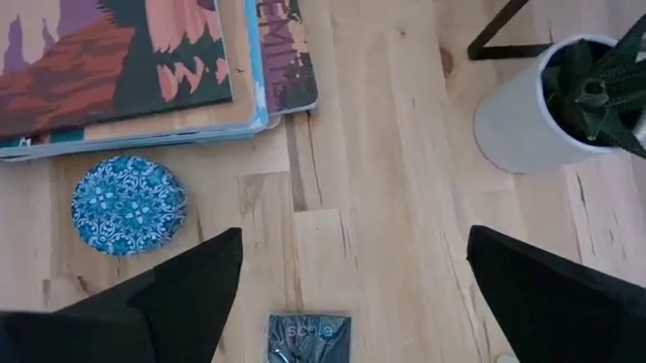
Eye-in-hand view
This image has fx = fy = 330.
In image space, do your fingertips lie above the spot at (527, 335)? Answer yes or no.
Yes.
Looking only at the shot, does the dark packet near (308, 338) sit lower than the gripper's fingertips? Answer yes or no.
Yes.
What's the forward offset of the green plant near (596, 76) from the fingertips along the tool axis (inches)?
Roughly 3.8 in.
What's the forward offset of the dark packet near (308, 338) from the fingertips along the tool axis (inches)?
Roughly 3.1 in.
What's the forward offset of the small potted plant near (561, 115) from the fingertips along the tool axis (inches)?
Roughly 3.7 in.
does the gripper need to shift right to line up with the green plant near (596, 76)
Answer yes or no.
Yes.
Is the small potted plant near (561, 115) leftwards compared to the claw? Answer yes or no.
No.
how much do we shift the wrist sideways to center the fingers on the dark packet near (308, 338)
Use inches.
Left: 0.9 in.
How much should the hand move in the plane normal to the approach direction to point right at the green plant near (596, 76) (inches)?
Right: 5.6 in, then up: 1.9 in.
